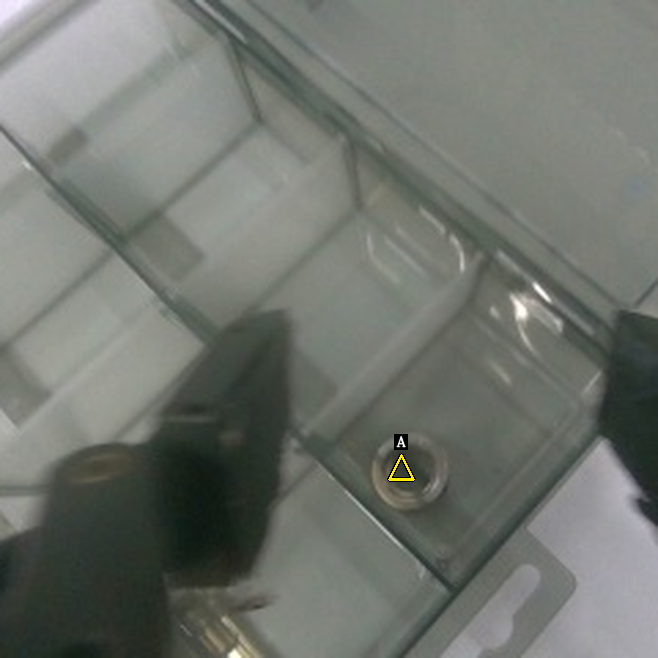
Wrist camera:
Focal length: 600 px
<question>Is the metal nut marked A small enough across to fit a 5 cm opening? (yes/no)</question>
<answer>Yes.</answer>
